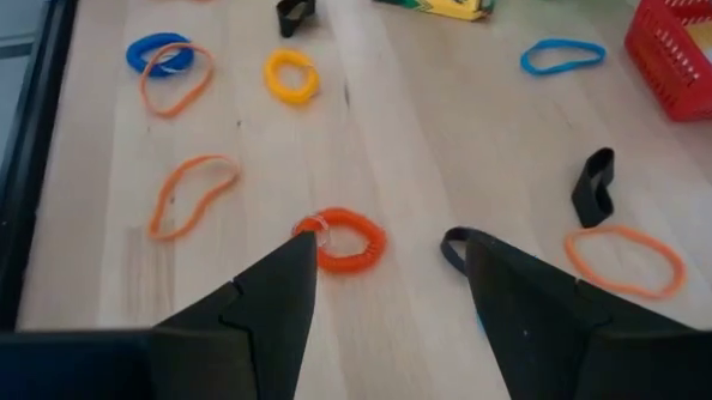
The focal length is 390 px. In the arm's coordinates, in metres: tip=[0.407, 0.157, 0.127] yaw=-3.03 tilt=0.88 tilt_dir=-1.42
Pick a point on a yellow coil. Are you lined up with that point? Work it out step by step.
Yellow coil: at (291, 76)
Spot straight below the gripper: (386, 330)
Error right in the picture ≈ -0.075 m
Error up in the picture ≈ 0.201 m
Picture right, in the arm's axes = (cos(yaw), sin(yaw)) = (cos(-3.03), sin(-3.03)) = (-0.994, -0.111)
Picture up, in the arm's axes = (-sin(yaw), cos(yaw)) = (0.111, -0.994)
Move = error right × picture right + error up × picture up = -0.075 × (-0.994, -0.111) + 0.201 × (0.111, -0.994) = (0.097, -0.191) m
Goal = tip + move = (0.407, 0.157) + (0.097, -0.191) = (0.504, -0.034) m
Length of the move = √(0.097² + (-0.191)²) = 0.214 m
Lined up (within 0.02 m)? 0.214 ≥ 0.02, so no
